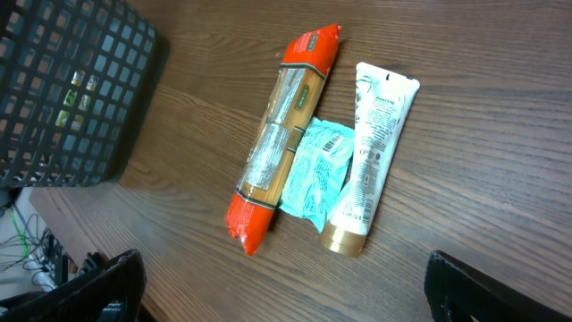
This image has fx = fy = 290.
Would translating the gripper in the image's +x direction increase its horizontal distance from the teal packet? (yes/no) No.
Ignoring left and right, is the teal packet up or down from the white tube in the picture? Down.
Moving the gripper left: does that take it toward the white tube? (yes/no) No.
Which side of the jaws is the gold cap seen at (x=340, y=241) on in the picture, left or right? Right.
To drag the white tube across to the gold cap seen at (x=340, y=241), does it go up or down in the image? Down.
